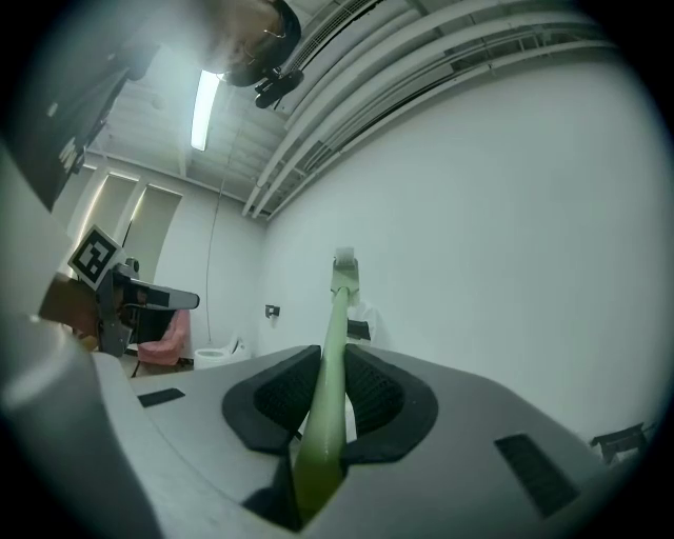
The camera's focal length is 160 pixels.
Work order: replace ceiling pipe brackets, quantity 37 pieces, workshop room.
Can you estimate how far pixel [261, 285] is from pixel [451, 280] (mm)? Just the number.
=> 2308
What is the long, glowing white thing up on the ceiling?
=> A light fixture
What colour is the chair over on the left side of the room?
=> Pinkish red
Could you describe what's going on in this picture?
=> A fisheye view from a gripper shows its dark jaws closed around a long green handle in a white-walled room. A person wearing glasses leans in at the upper left, and another gripper-like device with a square black-and-white marker is visible on the left. Pipes run along the ceiling near a bright light.
Please determine how far apart the green handle located at [329, 368] and pixel [375, 247] are. Use mm. Just the number.
=> 818
Depth of the green handle located at [329, 368] from the viewer (mm)? Just the number.
=> 97
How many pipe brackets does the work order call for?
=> The work order calls for 37 pieces.
